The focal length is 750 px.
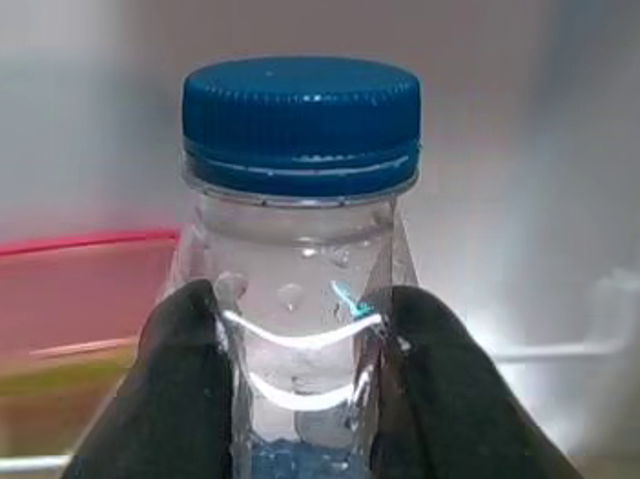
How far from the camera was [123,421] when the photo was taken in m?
0.07

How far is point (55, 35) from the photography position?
0.833 feet

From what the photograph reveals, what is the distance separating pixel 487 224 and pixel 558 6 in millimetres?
91

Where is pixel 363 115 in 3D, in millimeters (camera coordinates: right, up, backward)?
(4, 13, -79)

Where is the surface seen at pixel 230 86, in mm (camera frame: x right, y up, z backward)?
(-10, 17, -81)

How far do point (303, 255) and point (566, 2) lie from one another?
0.23 meters

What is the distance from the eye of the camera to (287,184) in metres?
0.08

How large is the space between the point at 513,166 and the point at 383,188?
23.9 centimetres

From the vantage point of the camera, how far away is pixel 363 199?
3.27 inches

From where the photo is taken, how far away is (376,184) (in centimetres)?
8.3

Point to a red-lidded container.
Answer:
(61, 317)

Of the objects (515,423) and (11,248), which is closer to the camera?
(515,423)

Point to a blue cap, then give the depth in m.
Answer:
(303, 122), 0.077 m

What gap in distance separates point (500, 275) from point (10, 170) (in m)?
0.21

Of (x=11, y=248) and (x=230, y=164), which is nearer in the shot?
(x=230, y=164)

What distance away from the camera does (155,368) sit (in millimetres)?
73

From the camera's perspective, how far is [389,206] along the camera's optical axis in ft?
0.29

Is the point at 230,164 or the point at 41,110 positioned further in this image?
the point at 41,110

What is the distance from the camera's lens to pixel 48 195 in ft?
0.93
